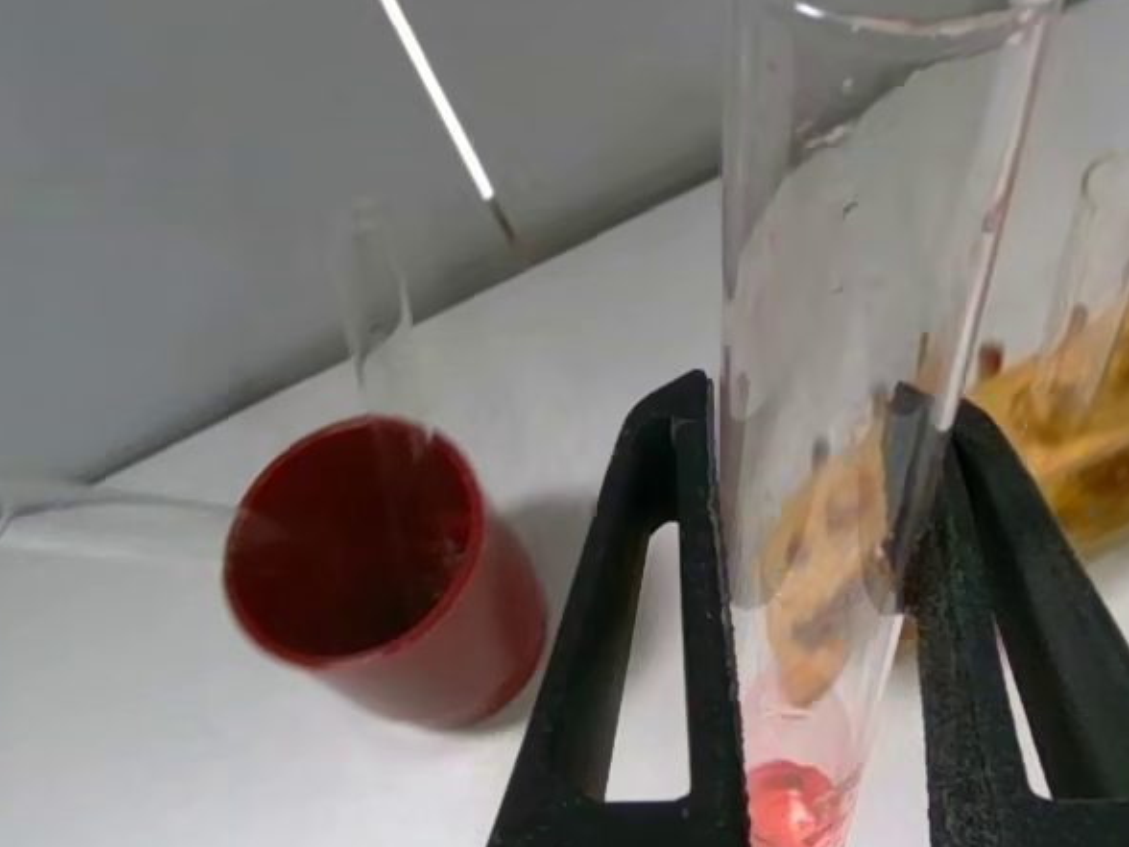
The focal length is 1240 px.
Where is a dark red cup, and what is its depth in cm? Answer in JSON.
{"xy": [383, 588], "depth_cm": 41.7}
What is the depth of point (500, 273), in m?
0.521
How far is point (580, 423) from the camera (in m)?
0.478
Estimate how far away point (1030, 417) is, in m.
0.344
